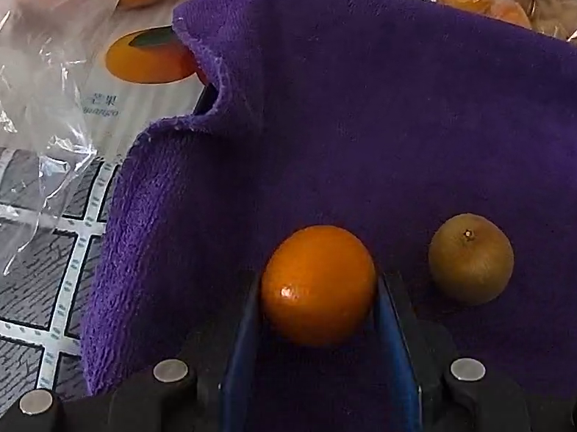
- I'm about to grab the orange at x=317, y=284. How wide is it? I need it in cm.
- 2.9cm
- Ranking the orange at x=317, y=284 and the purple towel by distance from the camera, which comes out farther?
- The purple towel
